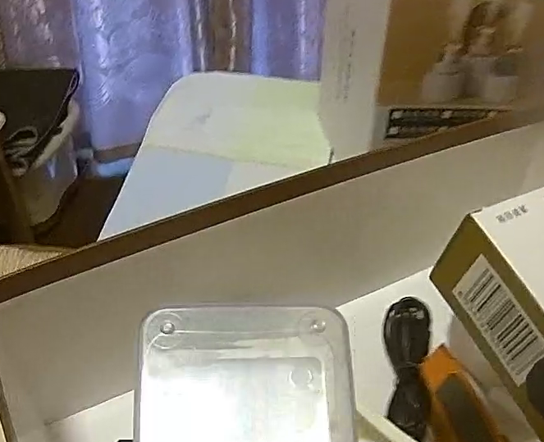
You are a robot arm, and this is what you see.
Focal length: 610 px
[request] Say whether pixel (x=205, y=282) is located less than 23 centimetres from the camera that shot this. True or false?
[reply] false
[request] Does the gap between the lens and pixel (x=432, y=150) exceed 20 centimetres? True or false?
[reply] true
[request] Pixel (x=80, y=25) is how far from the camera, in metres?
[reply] 1.452
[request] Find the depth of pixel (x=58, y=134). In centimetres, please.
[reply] 138.8
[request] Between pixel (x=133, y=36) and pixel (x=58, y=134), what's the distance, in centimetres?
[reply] 31.1
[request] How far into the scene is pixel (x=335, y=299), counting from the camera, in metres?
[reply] 0.365
